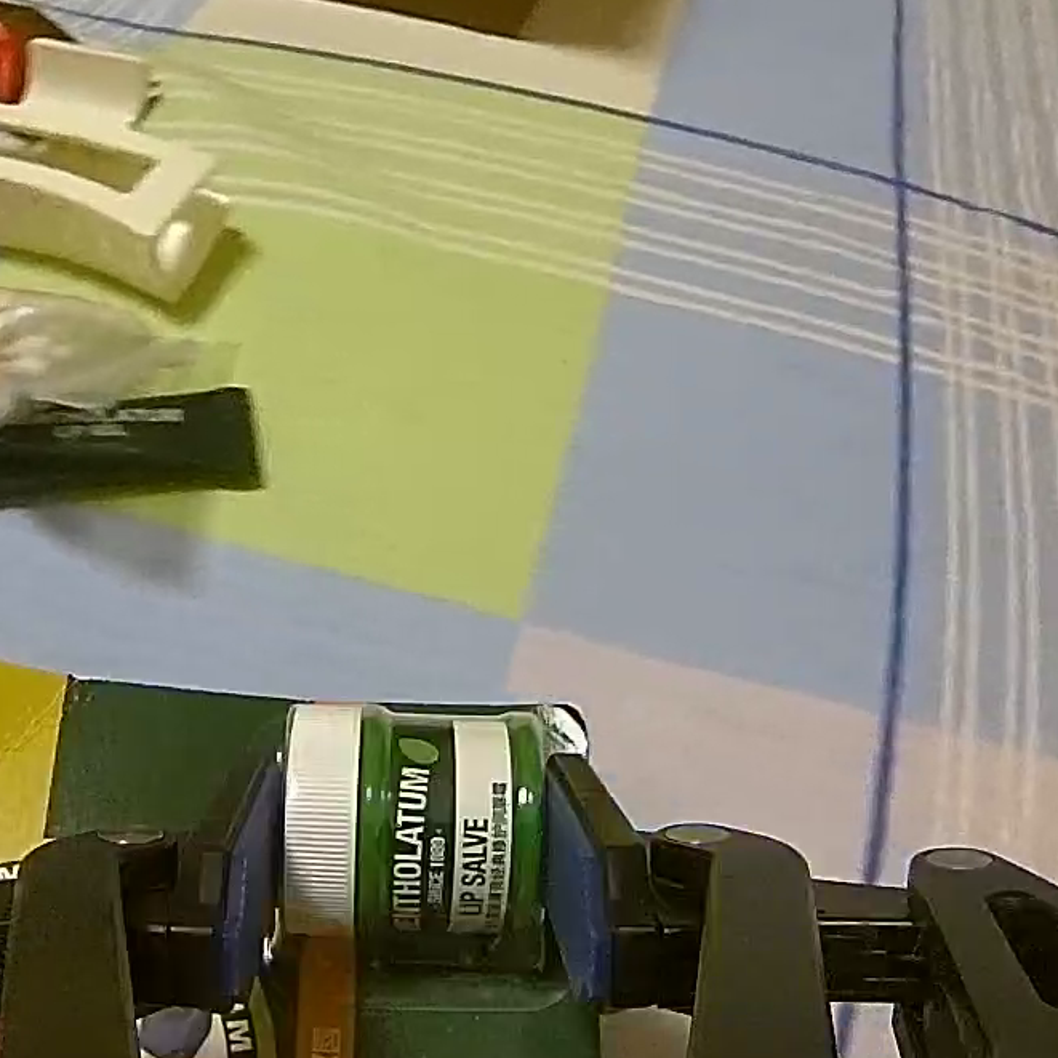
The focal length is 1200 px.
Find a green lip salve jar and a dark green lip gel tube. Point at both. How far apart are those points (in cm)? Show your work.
Green lip salve jar: at (410, 815), depth ≈ 13.5 cm
Dark green lip gel tube: at (170, 439), depth ≈ 24.0 cm
Offset across the image ≈ 6.9 cm
Depth offset = 24.0 - 13.5 = 10.5 cm
Straight-line distance = sqrt(offset across the image^2 + depth offset^2) = sqrt(6.9^2 + 10.5^2) = 12.6 cm
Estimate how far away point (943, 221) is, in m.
0.31
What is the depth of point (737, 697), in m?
0.22
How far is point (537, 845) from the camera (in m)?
0.13
